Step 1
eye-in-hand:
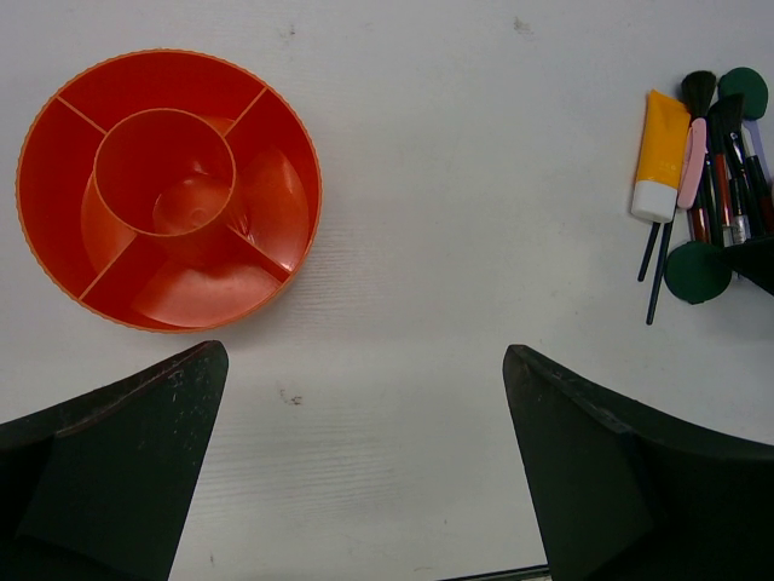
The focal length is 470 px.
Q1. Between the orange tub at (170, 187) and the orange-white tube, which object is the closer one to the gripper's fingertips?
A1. the orange tub

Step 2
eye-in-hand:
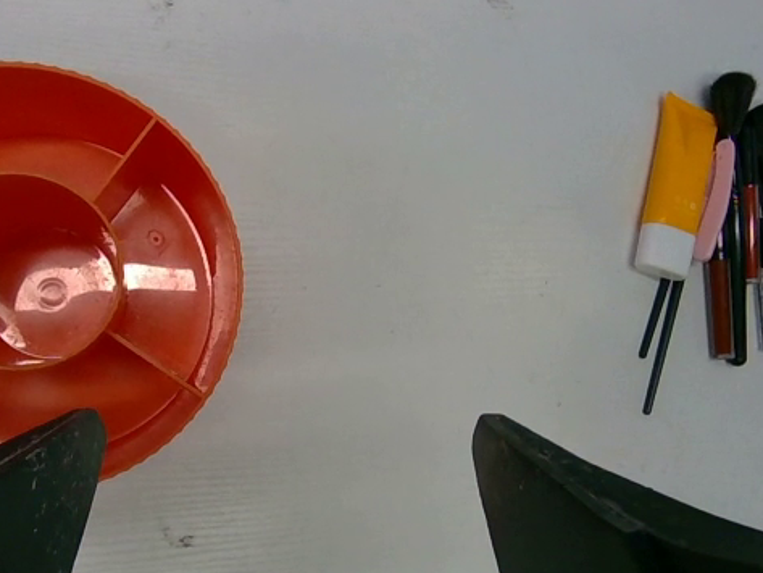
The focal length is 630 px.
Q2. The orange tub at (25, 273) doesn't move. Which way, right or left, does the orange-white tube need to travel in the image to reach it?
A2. left

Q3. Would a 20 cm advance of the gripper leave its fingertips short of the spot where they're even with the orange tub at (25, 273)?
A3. no

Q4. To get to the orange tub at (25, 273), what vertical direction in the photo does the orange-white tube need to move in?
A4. down

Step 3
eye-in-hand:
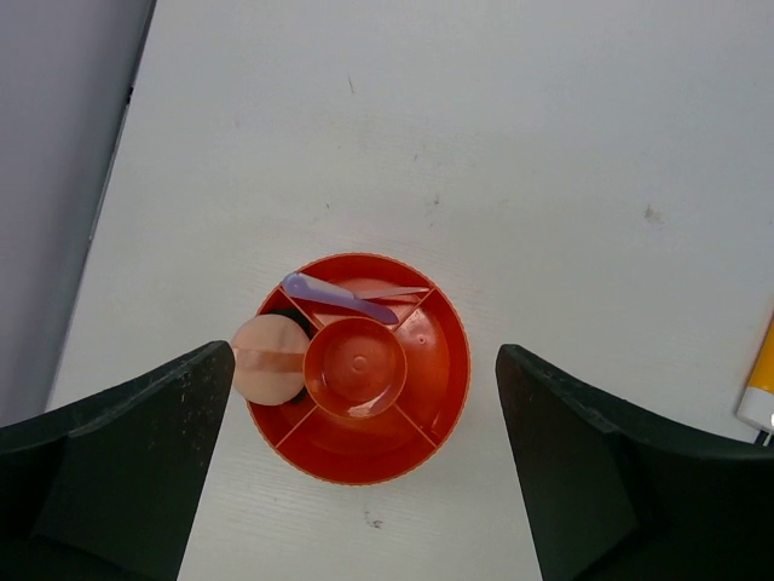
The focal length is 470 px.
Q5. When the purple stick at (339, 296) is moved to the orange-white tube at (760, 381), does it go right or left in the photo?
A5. right

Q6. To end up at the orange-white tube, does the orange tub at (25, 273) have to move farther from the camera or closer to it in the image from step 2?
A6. farther

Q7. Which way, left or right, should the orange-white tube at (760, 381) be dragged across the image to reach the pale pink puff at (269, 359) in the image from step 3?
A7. left

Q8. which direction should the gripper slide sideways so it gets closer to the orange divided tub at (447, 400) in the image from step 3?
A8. right

